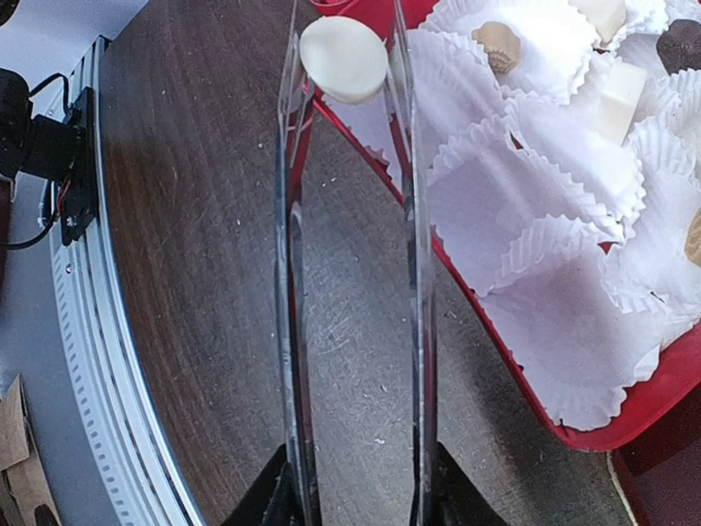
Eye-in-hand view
the spot at pixel (209, 450) range from camera (cm)	20.3
range to the spot at pixel (647, 292) (cm)	10.9
depth at the spot at pixel (216, 470) (cm)	19.9
camera-to-spot at pixel (452, 392) distance (cm)	15.3
further back: the spot at pixel (116, 26) or the spot at pixel (87, 166)	spot at pixel (116, 26)
camera depth of the spot at pixel (242, 333) (cm)	20.1
